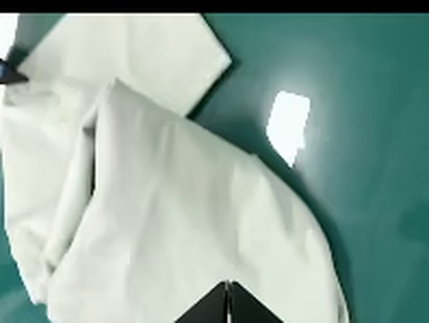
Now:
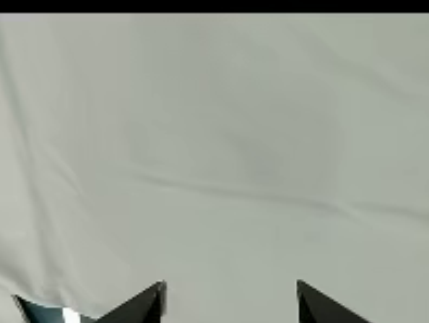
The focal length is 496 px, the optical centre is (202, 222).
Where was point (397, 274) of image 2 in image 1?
out of view
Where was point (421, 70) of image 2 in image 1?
out of view
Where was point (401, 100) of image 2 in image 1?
out of view
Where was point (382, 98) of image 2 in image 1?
out of view
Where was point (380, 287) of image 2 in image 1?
out of view
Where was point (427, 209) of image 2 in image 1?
out of view
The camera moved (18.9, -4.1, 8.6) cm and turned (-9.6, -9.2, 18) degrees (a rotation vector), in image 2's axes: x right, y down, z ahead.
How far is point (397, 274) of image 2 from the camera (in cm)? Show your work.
Match in image 1: out of view, so can't triangulate
Depth ≈ 27.5 cm
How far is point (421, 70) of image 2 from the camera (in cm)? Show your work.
Match in image 1: out of view, so can't triangulate
Depth ≈ 22.8 cm
